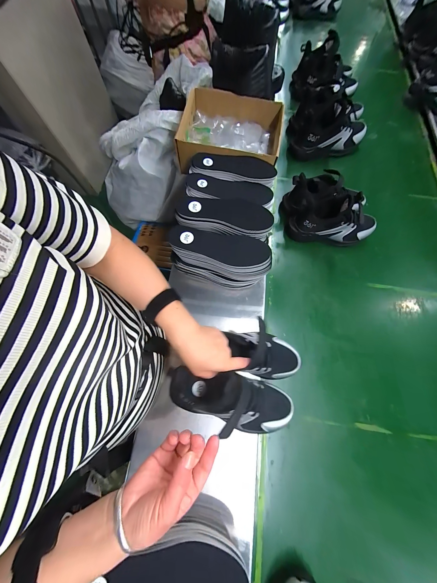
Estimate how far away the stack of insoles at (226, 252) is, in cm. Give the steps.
Edges: (169, 244), (272, 260)
Actual size ≈ 23.1 cm
Size in pixels = √((272 - 169)² + (260 - 244)²) = 104 px
Focal length ≈ 200 px
Distance = focal length × actual size / size in pixels = 200 × 23.1 / 104 = 44.4 cm
